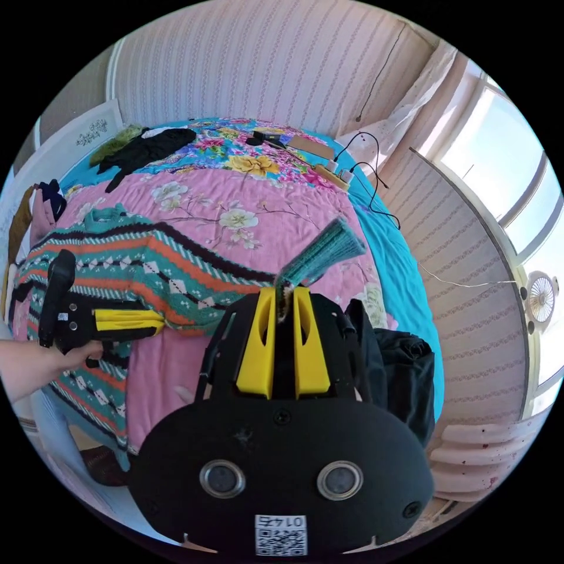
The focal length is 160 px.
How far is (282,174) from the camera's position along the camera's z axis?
1.848ft

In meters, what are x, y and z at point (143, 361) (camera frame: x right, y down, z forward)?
(-0.250, 0.135, 0.212)

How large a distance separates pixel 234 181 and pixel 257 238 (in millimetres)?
278

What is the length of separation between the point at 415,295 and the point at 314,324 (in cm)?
52.4

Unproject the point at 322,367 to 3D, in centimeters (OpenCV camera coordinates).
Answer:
(1.7, 3.5, 6.4)

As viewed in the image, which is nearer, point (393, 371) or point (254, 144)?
point (393, 371)

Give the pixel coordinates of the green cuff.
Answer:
(320, 253)

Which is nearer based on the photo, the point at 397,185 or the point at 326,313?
the point at 326,313

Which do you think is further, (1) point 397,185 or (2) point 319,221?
(1) point 397,185

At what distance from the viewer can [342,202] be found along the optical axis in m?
0.55

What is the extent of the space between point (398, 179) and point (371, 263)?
1286 millimetres

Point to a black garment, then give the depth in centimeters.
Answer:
(399,364), 19.2 centimeters

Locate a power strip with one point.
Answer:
(330, 175)

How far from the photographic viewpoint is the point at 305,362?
6.7 cm

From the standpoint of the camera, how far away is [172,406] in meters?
0.19

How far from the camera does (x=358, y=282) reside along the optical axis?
15.56 inches

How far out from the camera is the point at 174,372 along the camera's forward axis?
0.22 m

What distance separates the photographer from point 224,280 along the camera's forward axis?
0.31 metres

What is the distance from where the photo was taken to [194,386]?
220 millimetres
